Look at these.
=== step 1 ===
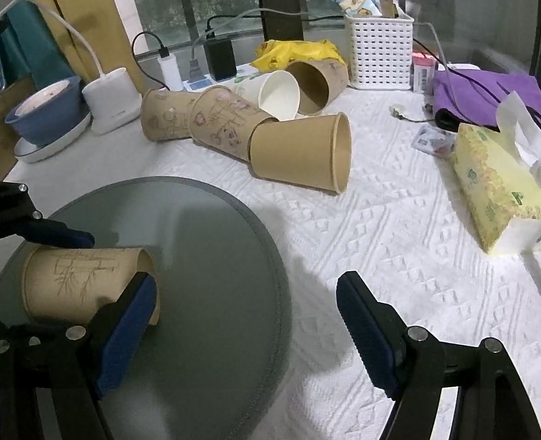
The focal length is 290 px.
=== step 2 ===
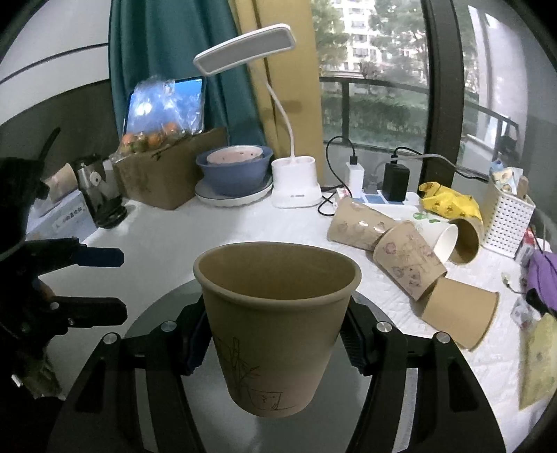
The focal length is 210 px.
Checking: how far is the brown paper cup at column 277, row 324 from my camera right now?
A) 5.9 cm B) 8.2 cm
A)
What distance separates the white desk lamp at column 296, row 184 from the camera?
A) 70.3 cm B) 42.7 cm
B)
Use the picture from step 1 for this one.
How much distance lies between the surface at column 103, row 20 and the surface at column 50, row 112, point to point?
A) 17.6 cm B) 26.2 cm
A)
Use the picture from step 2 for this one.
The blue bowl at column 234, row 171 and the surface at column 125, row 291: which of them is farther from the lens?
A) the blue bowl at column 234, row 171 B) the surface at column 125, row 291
A)
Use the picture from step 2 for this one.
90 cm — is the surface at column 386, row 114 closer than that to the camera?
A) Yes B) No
A)
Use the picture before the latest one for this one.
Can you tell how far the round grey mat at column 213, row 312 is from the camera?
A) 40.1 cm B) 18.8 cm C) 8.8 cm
B)
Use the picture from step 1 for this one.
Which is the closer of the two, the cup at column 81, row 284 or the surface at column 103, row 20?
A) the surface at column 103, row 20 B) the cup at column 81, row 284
B)
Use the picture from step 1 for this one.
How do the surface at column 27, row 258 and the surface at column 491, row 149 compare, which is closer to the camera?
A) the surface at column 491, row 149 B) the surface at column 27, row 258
B)
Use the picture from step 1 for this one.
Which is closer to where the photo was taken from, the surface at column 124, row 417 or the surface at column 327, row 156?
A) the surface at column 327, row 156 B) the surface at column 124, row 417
B)
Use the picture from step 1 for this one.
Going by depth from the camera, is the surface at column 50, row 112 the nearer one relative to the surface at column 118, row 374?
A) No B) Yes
A)
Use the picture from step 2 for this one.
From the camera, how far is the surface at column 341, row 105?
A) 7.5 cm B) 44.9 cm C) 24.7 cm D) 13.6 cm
B)
